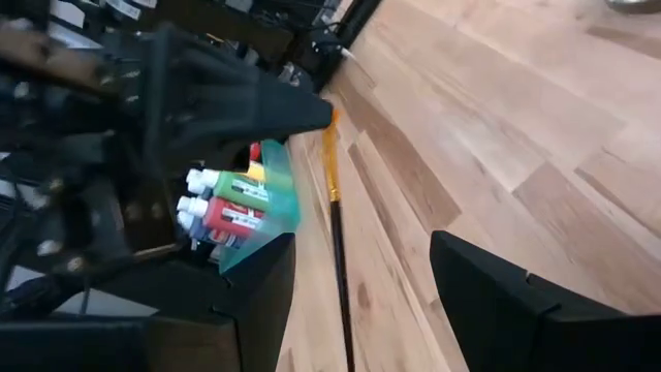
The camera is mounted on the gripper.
[request] Tell me how far into the scene point (359, 240) sits, measured from the camera.
[A] 42.9 cm
[B] 6.5 cm
[C] 12.3 cm
[D] 22.9 cm
[reply] [A] 42.9 cm
[request] Tell which is farther away: point (579, 303) or point (628, 121).
[A] point (628, 121)
[B] point (579, 303)
[reply] [A] point (628, 121)
[request] In three-dimensional space, how far apart are point (553, 213) and point (108, 16)?
[A] 23.4 cm
[B] 103.6 cm
[C] 217.8 cm
[D] 49.3 cm
[reply] [D] 49.3 cm
[request] Estimate how far from the lens point (108, 16) is.
[A] 23.0 cm
[B] 37.7 cm
[C] 14.0 cm
[D] 61.7 cm
[reply] [B] 37.7 cm
[request] Check whether the distance from the camera to point (620, 109) is below 10 cm.
[A] Yes
[B] No
[reply] [B] No
